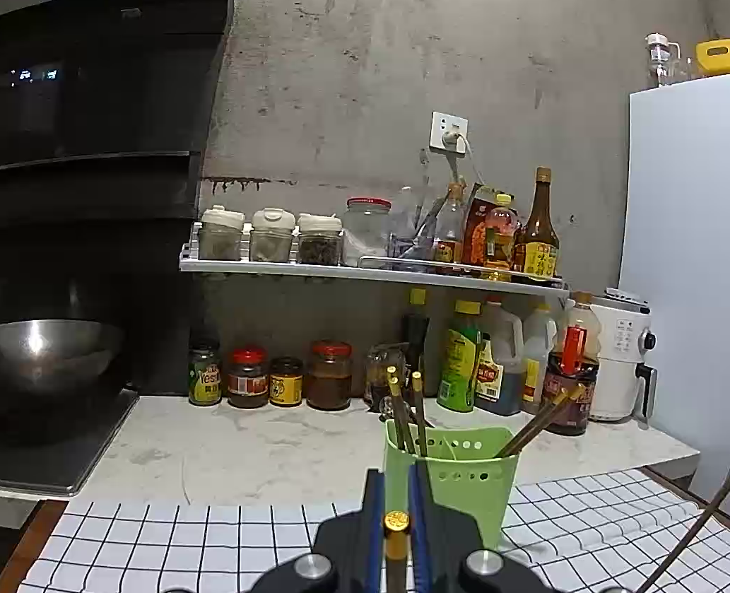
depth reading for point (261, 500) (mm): 499
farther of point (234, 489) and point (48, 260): point (48, 260)
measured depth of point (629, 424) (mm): 879
